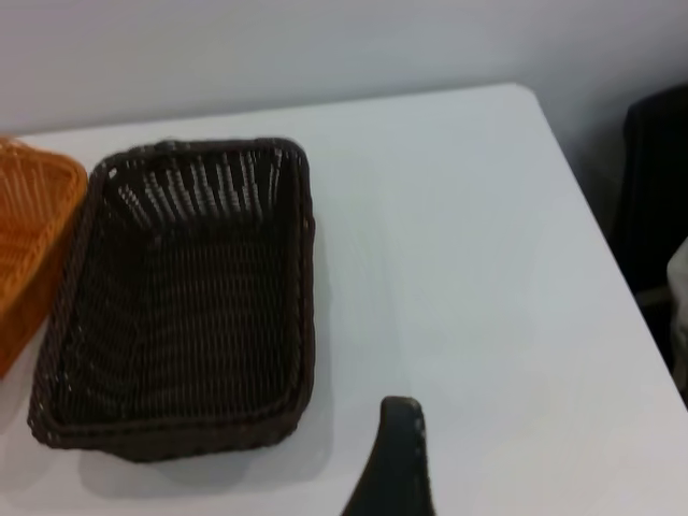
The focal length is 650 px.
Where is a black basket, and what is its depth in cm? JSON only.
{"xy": [182, 300], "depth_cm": 60.7}
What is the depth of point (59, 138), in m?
0.78
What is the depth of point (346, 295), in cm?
59.5
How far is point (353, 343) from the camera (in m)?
0.56
